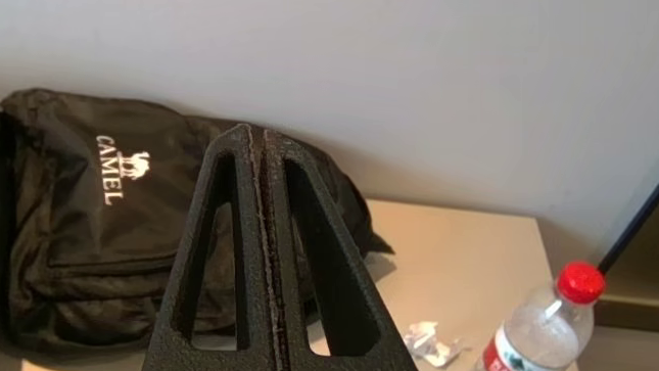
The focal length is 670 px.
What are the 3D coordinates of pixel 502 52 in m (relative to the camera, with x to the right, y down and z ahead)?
(0.170, -0.135, 0.715)

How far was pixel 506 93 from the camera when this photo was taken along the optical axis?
29.60 inches

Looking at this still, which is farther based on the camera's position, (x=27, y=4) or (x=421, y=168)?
(x=421, y=168)

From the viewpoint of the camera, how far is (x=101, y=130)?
673mm

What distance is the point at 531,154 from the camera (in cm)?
81.7

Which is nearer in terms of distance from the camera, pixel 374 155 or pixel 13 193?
pixel 13 193

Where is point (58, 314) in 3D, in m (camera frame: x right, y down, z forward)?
(-0.258, 0.124, 0.603)

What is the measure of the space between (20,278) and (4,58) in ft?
0.85

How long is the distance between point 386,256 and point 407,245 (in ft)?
0.11

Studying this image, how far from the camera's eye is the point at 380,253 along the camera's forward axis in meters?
0.79

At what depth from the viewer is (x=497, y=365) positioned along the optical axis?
63.3 cm

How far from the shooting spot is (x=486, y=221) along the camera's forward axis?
86.8 cm

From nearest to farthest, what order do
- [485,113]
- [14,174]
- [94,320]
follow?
[94,320], [14,174], [485,113]

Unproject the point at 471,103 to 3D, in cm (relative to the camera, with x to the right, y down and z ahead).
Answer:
(14.9, -8.9, 75.9)

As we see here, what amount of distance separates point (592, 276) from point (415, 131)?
0.28 metres

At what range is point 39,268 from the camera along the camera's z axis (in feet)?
2.00

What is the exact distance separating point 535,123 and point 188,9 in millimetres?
400

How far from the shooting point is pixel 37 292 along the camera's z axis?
0.60 m

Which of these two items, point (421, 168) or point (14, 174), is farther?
point (421, 168)

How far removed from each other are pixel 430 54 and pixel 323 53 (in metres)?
0.11

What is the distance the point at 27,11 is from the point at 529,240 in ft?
2.09

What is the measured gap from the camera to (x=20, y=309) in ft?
1.97

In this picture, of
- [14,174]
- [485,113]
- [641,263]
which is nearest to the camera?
[14,174]
